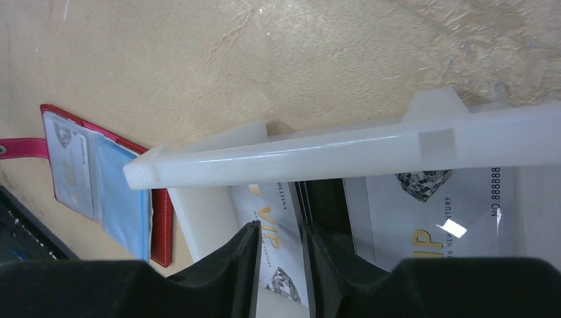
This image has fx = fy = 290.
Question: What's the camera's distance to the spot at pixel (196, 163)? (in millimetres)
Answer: 99

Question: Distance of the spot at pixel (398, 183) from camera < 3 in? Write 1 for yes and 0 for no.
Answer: 0

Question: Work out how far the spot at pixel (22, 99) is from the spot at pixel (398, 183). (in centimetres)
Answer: 35.1

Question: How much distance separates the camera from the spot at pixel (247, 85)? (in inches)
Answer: 6.5

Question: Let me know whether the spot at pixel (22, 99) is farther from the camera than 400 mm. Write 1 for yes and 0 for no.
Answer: 0

